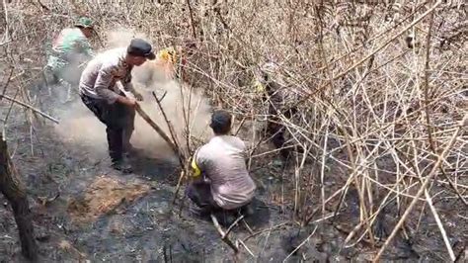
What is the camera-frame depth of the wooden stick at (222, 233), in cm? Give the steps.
Opposite edges: (210, 215), (237, 253)
Actual size across the view ≈ 39.0 cm
Size in the image = √((237 − 210)² + (253 − 215)²) = 47 px
Focal length ≈ 600 px
Depth = focal length × actual size ÷ size in the image = 600 × 39.0 ÷ 47 = 497.9 cm
